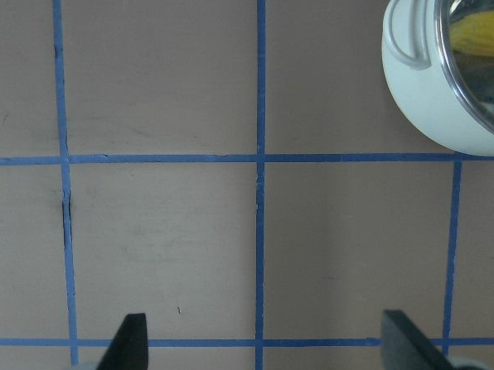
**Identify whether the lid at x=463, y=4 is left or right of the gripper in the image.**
right

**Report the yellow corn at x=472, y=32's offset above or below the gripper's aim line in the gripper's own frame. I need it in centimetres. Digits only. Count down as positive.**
-18.0

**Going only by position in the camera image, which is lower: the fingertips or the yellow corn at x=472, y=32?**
The fingertips.

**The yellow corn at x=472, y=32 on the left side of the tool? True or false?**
False.

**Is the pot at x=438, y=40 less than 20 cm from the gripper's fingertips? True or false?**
False.

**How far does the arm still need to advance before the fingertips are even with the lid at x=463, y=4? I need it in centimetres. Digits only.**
26.2

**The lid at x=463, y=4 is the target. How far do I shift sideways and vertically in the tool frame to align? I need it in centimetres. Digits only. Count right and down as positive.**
[23.1, -21.9]

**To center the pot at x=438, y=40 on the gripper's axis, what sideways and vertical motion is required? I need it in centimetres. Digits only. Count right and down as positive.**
[16.0, -15.9]

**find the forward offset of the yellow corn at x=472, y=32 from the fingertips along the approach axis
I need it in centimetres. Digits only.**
22.4

